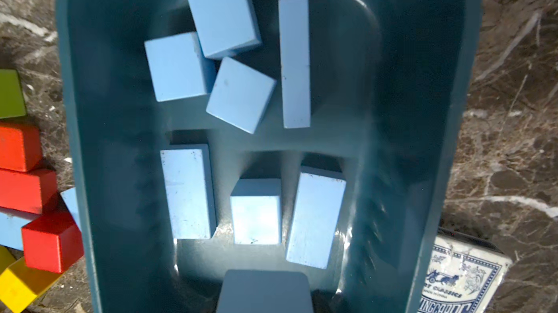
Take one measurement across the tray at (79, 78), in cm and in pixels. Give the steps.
Real size: about 16.7 cm
Edge pixels: (71, 152), (454, 152)
Size in pixels = 454 - 71 = 383 px
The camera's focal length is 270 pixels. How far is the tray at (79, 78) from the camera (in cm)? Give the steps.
Distance from the camera = focal length * real size / size in pixels = 270 * 16.7 / 383 = 11.8 cm
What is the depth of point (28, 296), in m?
0.203
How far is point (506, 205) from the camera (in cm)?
17.2
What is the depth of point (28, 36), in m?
0.184
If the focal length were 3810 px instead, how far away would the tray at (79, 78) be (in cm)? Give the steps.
Distance from the camera = focal length * real size / size in pixels = 3810 * 16.7 / 383 = 166.1 cm
